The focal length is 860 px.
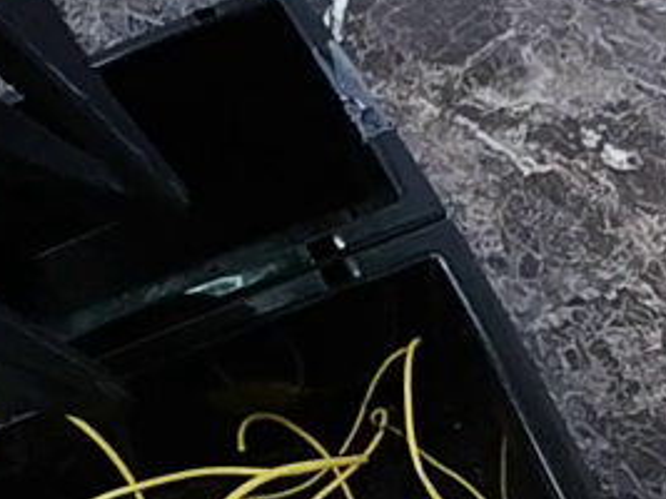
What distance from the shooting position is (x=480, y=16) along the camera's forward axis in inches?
15.11

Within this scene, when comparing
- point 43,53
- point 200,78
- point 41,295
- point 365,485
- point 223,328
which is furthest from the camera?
point 41,295

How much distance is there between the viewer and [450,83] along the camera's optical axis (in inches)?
14.26

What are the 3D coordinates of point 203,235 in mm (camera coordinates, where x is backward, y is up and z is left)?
(-331, 5, 50)

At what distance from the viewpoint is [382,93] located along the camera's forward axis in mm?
364

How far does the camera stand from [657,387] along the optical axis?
0.897ft

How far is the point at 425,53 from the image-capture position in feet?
1.229

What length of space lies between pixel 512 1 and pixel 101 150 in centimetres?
25.7

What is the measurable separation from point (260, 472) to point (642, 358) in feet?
0.443

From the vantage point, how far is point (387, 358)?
0.826 feet

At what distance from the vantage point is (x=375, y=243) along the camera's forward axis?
0.225m

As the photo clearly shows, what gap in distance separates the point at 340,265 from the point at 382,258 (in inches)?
0.44

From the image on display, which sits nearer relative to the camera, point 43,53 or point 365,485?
point 43,53

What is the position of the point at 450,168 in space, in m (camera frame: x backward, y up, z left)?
(-0.336, 0.032, -0.046)

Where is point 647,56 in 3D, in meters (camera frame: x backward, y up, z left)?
(-0.357, 0.087, -0.139)

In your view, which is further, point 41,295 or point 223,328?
point 41,295

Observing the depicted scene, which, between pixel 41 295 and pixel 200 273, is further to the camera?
pixel 41 295

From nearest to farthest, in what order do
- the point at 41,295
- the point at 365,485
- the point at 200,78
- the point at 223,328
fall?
1. the point at 223,328
2. the point at 365,485
3. the point at 200,78
4. the point at 41,295

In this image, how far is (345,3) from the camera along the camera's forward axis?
1.319ft

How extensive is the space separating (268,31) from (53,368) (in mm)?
169

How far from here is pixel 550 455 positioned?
187 millimetres

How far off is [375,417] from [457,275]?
0.074m

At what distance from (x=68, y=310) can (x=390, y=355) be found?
138 mm
